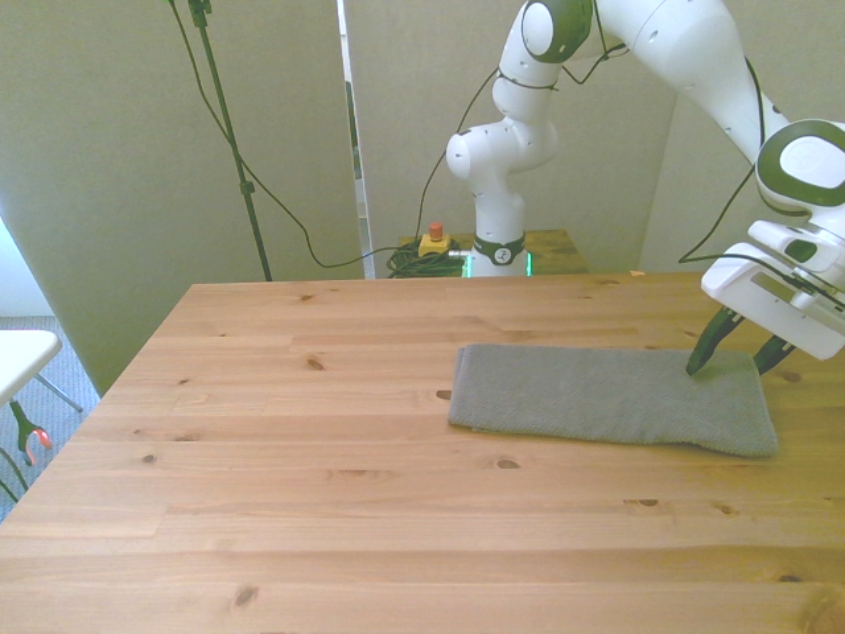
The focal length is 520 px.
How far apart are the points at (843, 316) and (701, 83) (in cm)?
34.3
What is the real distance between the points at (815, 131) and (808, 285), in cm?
17.2
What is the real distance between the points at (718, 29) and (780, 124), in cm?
16.0
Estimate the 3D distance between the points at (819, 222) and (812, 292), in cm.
8.0
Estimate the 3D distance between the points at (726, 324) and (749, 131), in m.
0.280
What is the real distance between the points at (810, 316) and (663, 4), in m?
0.425
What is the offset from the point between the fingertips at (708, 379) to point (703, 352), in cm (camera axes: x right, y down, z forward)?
-2.4, -3.9, -3.1
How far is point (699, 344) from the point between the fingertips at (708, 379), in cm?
5.7
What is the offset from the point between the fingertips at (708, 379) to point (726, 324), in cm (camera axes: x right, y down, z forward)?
-0.5, -7.5, -5.0
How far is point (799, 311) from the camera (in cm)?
62.1
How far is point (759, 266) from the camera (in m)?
0.594
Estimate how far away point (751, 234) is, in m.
0.617
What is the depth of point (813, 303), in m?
0.618
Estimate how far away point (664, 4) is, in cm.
64.4
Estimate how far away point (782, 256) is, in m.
0.580
